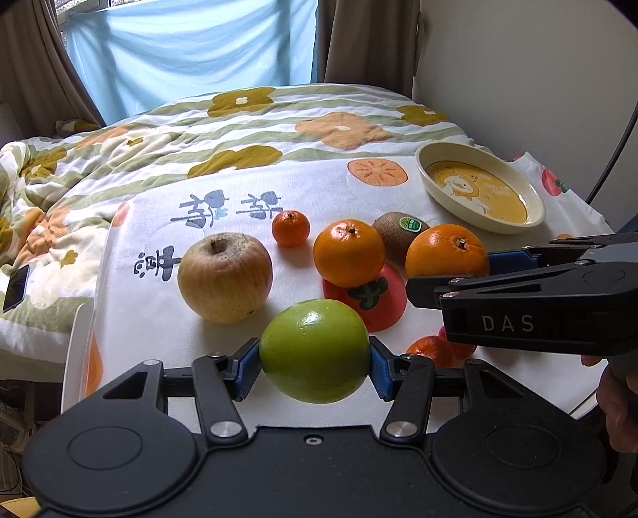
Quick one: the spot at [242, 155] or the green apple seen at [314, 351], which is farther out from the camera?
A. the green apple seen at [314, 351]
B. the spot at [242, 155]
B. the spot at [242, 155]
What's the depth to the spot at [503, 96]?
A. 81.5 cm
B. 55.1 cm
A. 81.5 cm
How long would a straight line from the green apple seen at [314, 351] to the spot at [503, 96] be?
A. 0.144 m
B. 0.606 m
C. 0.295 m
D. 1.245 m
D. 1.245 m
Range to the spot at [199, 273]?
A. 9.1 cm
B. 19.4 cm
B. 19.4 cm
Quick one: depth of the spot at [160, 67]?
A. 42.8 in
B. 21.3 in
A. 42.8 in
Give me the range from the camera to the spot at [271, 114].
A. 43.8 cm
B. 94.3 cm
B. 94.3 cm
